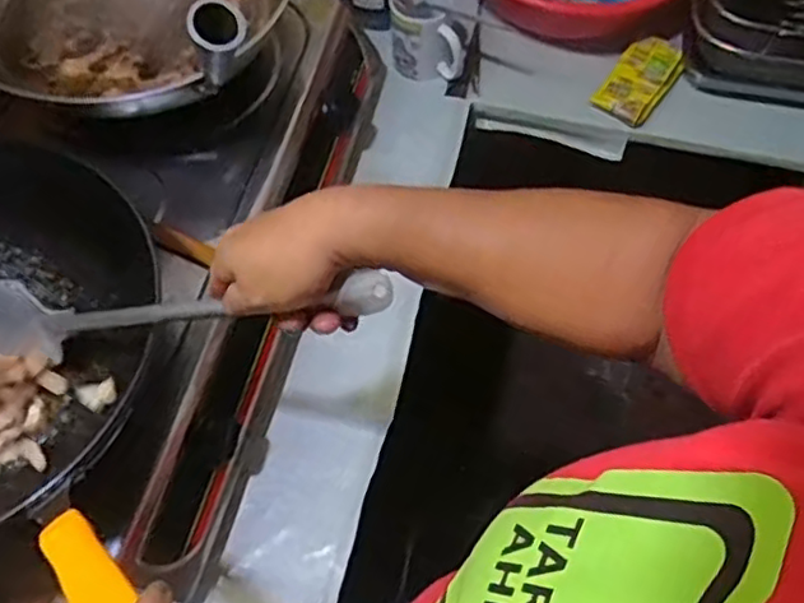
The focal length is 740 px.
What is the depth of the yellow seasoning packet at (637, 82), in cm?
99.5
